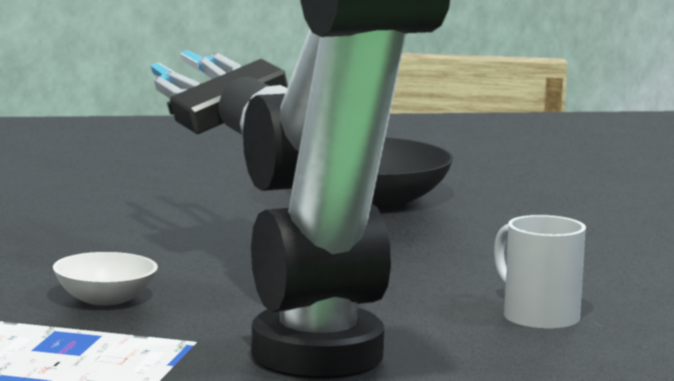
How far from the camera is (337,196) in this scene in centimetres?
173.7

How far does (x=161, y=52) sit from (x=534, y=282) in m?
3.60

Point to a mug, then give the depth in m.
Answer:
(541, 270), 1.925 m

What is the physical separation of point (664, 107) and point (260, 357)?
17.520 feet

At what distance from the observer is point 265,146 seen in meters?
1.91

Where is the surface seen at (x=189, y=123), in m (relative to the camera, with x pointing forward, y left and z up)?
(2.037, 0.146, 0.066)

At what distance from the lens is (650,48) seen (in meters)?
6.88

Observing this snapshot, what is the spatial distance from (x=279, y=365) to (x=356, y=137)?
8.75 inches

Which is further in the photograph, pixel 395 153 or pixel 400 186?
pixel 395 153

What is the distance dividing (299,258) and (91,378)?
0.21 metres

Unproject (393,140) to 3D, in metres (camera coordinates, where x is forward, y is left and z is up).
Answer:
(2.460, -0.068, 0.060)

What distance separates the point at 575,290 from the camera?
6.375 ft

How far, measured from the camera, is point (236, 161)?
2550mm

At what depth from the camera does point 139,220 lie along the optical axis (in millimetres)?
2270

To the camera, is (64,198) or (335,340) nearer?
(335,340)

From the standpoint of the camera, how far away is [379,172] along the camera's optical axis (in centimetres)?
244.9

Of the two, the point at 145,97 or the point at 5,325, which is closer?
the point at 5,325

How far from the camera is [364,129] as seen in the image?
170.3 cm
